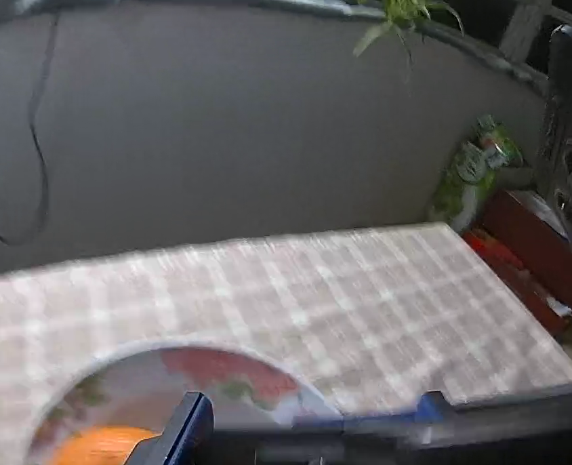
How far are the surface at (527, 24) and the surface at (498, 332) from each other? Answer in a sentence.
A straight line from the surface at (527, 24) to the surface at (498, 332) would be 2.007 m long.
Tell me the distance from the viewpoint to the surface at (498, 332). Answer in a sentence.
In this image, the depth of the surface at (498, 332) is roughly 0.351 m.
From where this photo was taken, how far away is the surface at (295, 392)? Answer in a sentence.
The surface at (295, 392) lies at roughly 0.221 m from the camera.
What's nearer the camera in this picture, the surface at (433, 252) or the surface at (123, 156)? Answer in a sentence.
Between the surface at (433, 252) and the surface at (123, 156), the one closer to the camera is the surface at (433, 252).
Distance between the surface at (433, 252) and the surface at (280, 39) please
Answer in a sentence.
The straight-line distance between the surface at (433, 252) and the surface at (280, 39) is 0.359 m.
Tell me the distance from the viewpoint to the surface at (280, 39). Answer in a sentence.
From the viewpoint of this photo, the surface at (280, 39) is 0.545 m away.
